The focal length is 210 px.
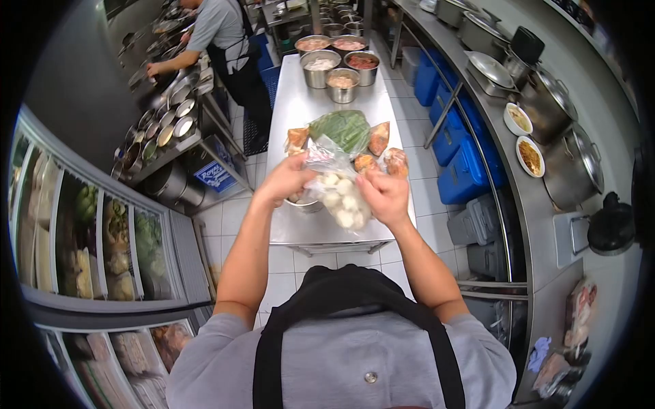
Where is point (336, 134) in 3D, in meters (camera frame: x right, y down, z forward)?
(0.020, -0.193, 0.648)

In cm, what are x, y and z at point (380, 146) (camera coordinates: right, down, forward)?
(17.4, -16.8, 70.1)

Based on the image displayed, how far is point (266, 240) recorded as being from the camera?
0.373 m

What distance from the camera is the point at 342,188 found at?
366mm

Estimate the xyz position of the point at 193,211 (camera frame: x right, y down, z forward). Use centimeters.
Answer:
(-118.6, 14.5, 153.2)

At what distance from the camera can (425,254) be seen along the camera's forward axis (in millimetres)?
348

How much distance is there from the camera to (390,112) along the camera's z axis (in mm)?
808

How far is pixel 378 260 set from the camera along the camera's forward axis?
4.627ft

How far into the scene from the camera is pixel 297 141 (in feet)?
2.252

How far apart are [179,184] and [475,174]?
194.5 cm

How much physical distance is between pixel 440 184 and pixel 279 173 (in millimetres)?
1532

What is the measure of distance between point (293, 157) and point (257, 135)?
5.231 ft

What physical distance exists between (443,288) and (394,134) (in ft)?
2.024

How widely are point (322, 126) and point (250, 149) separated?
129.6 centimetres

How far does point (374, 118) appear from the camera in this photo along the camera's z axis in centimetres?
81.1

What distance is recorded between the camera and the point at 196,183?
1.397m

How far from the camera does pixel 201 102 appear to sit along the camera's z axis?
0.934 metres

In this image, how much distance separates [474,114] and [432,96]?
0.736 m
